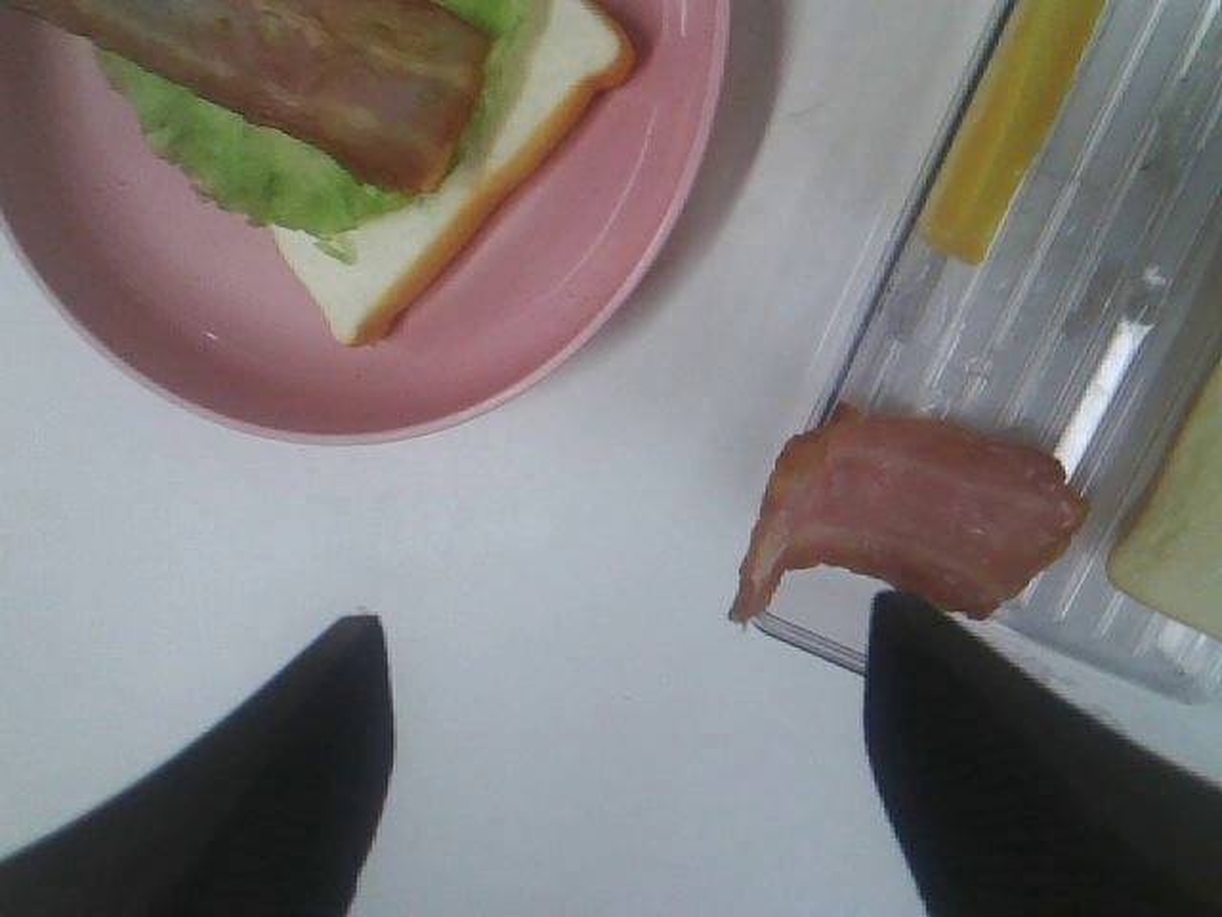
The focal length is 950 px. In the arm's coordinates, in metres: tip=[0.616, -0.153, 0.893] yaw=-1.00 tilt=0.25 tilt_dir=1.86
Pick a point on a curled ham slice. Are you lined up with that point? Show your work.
Curled ham slice: at (923, 505)
Spot straight below the gripper: (728, 382)
Error right in the picture ≈ 0.052 m
Error up in the picture ≈ -0.026 m
Picture right, in the arm's axes = (cos(yaw), sin(yaw)) = (cos(-1.00), sin(-1.00)) = (0.540, -0.841)
Picture up, in the arm's axes = (-sin(yaw), cos(yaw)) = (0.841, 0.540)
Move = error right × picture right + error up × picture up = 0.052 × (0.540, -0.841) + (-0.026) × (0.841, 0.540) = (0.006, -0.058) m
Target = tip + move = (0.616, -0.153) + (0.006, -0.058) = (0.622, -0.211) m
Length of the move = √(0.006² + (-0.058)²) = 0.058 m
Lined up (within 0.02 m)? 0.058 ≥ 0.02, so no
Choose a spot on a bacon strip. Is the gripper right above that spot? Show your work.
Bacon strip: at (375, 81)
Spot straight below the gripper: (728, 382)
Error right in the picture ≈ -0.086 m
Error up in the picture ≈ 0.077 m
Picture right, in the arm's axes = (cos(yaw), sin(yaw)) = (cos(-1.00), sin(-1.00)) = (0.540, -0.841)
Picture up, in the arm's axes = (-sin(yaw), cos(yaw)) = (0.841, 0.540)
Move = error right × picture right + error up × picture up = -0.086 × (0.540, -0.841) + 0.077 × (0.841, 0.540) = (0.018, 0.114) m
Target = tip + move = (0.616, -0.153) + (0.018, 0.114) = (0.634, -0.039) m
Length of the move = √(0.018² + 0.114²) = 0.115 m
Lined up (within 0.02 m)? 0.115 ≥ 0.02, so no
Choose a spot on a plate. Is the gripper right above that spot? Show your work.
Plate: at (180, 291)
Spot straight below the gripper: (728, 382)
Error right in the picture ≈ -0.156 m
Error up in the picture ≈ 0.020 m
Picture right, in the arm's axes = (cos(yaw), sin(yaw)) = (cos(-1.00), sin(-1.00)) = (0.540, -0.841)
Picture up, in the arm's axes = (-sin(yaw), cos(yaw)) = (0.841, 0.540)
Move = error right × picture right + error up × picture up = -0.156 × (0.540, -0.841) + 0.020 × (0.841, 0.540) = (-0.067, 0.142) m
Target = tip + move = (0.616, -0.153) + (-0.067, 0.142) = (0.549, -0.011) m
Length of the move = √((-0.067)² + 0.142²) = 0.157 m
Lined up (within 0.02 m)? 0.157 ≥ 0.02, so no
